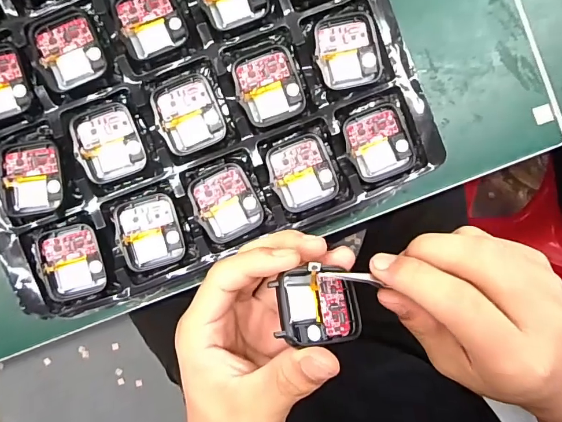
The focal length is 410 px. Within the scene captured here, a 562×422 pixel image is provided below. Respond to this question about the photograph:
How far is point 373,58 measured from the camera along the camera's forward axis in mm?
243

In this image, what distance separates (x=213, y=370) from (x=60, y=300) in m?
0.107

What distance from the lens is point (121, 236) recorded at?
0.806ft

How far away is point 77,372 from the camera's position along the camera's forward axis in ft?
3.516

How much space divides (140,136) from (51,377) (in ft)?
3.513

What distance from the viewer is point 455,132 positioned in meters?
0.363

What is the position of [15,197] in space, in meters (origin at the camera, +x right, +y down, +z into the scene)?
(-0.157, -0.008, 0.242)

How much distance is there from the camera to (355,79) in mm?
247

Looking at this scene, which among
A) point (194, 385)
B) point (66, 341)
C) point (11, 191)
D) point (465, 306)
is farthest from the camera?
point (66, 341)

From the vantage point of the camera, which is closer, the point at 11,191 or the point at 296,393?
the point at 296,393

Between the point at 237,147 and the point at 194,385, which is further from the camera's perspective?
the point at 237,147

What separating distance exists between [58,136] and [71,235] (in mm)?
59

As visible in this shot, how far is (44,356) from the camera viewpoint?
1.058 metres

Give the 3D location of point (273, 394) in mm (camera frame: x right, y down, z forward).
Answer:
(-4, 86, 195)

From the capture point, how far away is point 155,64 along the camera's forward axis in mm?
240

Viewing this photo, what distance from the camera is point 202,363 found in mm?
216

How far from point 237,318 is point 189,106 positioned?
12.7 centimetres

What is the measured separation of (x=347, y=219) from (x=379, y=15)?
171 millimetres

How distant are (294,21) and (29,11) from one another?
6.13 inches

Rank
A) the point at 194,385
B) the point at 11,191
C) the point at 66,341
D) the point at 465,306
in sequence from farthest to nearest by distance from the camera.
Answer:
the point at 66,341, the point at 11,191, the point at 194,385, the point at 465,306

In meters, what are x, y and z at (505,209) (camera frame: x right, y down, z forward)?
(0.609, -0.005, 1.106)

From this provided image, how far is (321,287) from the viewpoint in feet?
0.677

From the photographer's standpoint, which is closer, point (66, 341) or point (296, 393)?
point (296, 393)
